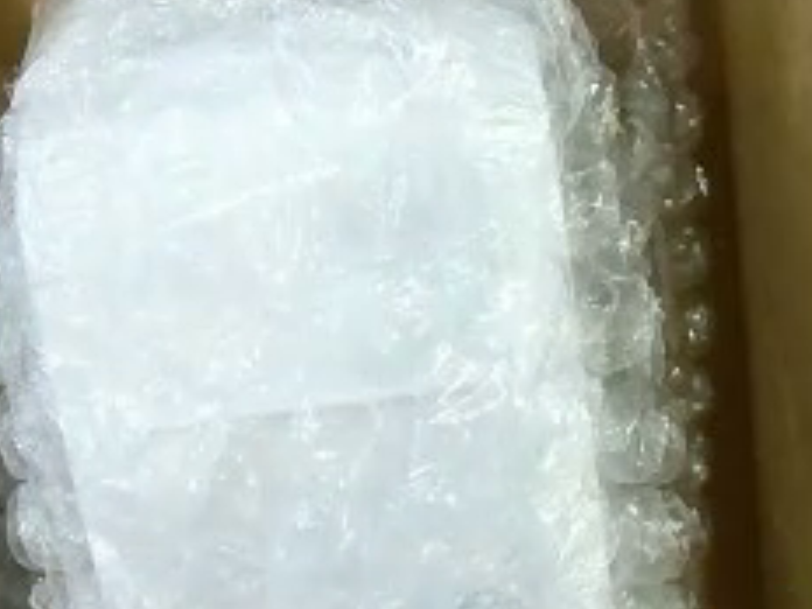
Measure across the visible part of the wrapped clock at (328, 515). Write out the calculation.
Actual size ≈ 6.0 cm
Endpoints: (28, 551), (674, 474)
Apparent size = √((674 - 28)² + (551 - 474)²) = 651 px
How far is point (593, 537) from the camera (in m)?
0.11
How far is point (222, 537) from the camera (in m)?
0.11
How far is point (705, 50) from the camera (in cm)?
19.1
